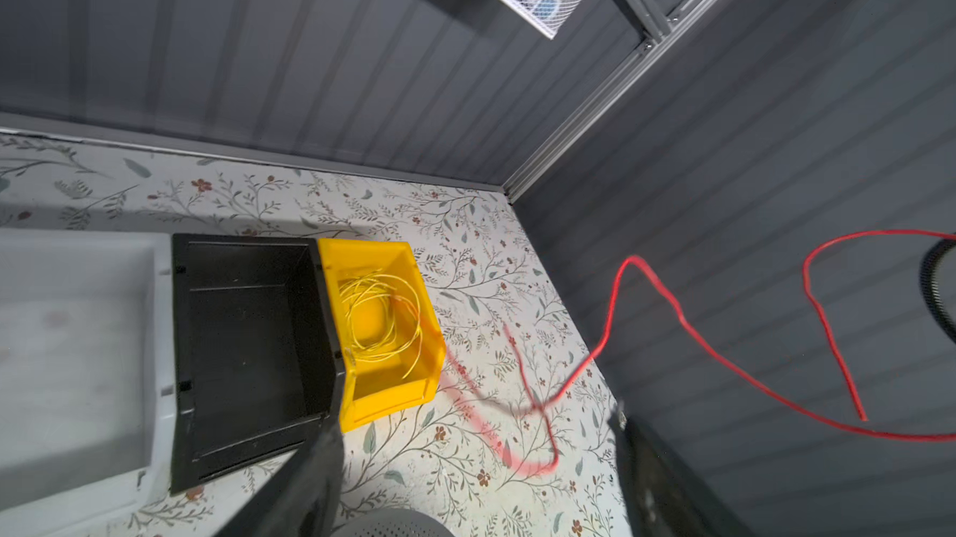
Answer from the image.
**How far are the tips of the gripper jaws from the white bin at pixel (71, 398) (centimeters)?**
Approximately 35.8 cm

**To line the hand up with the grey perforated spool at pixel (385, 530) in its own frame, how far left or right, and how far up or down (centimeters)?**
Left: 7.6 cm and down: 25.0 cm

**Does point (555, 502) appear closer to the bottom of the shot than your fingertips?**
Yes

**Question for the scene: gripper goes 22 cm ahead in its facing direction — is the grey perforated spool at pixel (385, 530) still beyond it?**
No

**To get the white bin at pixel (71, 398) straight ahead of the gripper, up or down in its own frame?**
Down

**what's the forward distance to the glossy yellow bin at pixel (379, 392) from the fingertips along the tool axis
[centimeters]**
Approximately 20.6 cm

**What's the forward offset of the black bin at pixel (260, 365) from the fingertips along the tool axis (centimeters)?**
Approximately 20.6 cm

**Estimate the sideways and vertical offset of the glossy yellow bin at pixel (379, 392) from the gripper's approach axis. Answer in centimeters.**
Left: 10.3 cm and down: 22.2 cm

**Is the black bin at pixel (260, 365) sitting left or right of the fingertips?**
Left

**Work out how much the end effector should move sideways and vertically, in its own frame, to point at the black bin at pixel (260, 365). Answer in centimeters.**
Left: 21.5 cm and down: 18.5 cm

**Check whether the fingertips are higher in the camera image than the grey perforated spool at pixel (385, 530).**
Yes

